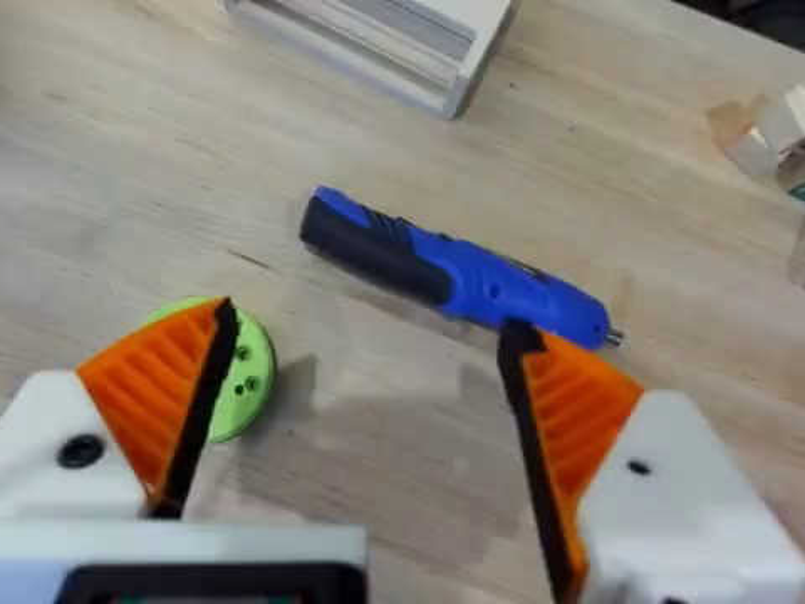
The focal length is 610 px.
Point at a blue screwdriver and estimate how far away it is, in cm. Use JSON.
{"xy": [458, 277], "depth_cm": 36.1}
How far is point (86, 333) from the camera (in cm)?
38.4
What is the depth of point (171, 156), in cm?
41.4
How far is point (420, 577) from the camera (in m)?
0.368
